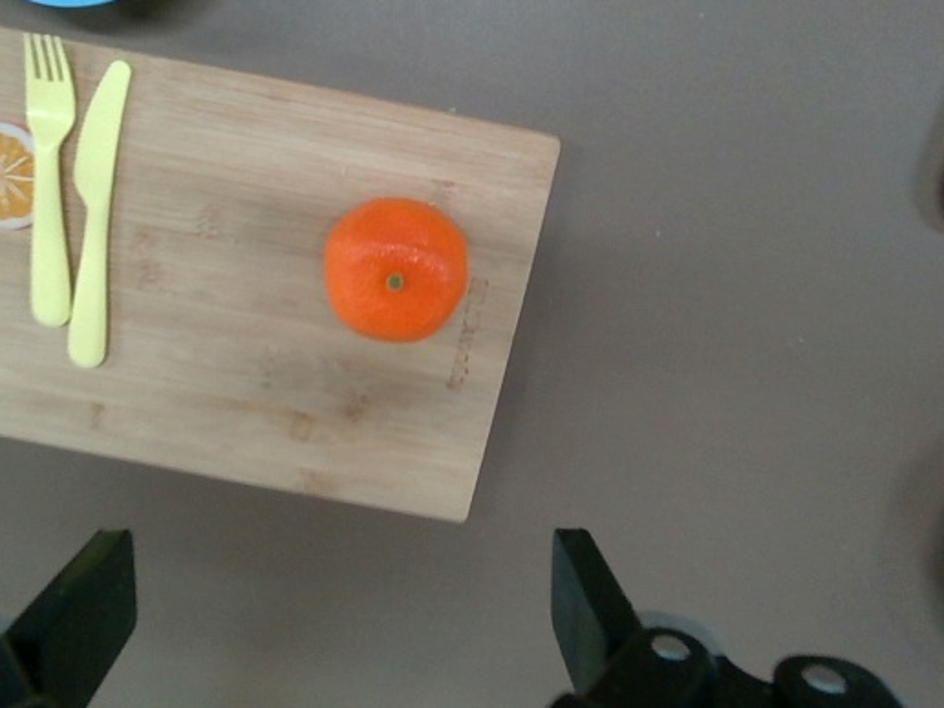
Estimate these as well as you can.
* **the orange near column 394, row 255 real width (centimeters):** 7.0
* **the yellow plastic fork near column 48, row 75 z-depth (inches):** 14.5
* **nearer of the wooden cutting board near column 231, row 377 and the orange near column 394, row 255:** orange
